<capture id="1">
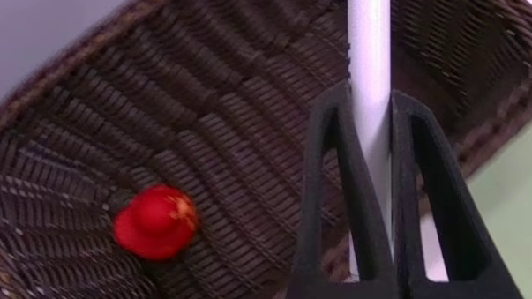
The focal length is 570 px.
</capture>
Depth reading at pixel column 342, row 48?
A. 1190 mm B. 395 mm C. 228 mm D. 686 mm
B.
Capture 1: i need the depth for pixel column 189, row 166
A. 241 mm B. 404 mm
B.
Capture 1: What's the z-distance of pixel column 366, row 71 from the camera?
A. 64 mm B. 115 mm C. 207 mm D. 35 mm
B.
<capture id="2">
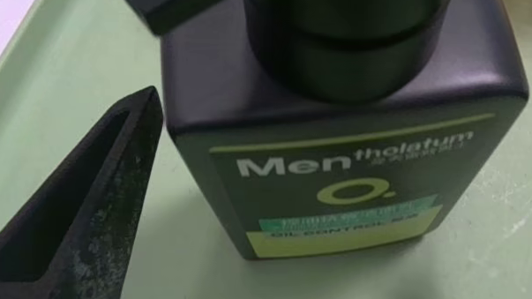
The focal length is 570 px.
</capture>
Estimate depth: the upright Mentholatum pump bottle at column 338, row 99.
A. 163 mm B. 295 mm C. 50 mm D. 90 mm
D.
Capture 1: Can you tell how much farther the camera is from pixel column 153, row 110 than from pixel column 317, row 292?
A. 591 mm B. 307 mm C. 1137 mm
B.
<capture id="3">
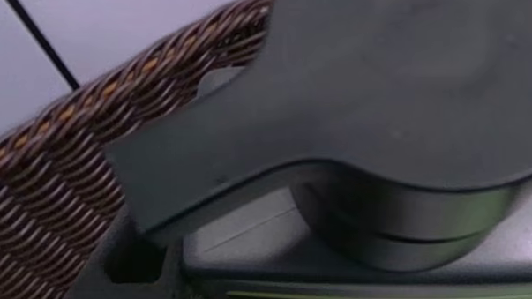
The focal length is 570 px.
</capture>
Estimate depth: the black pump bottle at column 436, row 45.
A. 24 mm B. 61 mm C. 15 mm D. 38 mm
B.
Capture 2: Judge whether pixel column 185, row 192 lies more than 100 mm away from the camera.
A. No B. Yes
B.
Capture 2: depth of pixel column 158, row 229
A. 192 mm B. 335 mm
A.
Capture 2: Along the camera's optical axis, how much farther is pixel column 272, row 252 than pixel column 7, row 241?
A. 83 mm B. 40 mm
A.
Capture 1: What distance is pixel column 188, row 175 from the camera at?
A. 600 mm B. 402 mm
B.
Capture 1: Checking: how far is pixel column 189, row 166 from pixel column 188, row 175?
7 mm
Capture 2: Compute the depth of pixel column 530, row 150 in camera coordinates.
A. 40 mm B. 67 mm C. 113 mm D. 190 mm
D.
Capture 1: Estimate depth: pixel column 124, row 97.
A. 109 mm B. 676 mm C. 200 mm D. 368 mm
D.
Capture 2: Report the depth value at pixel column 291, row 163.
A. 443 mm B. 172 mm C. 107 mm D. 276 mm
C.
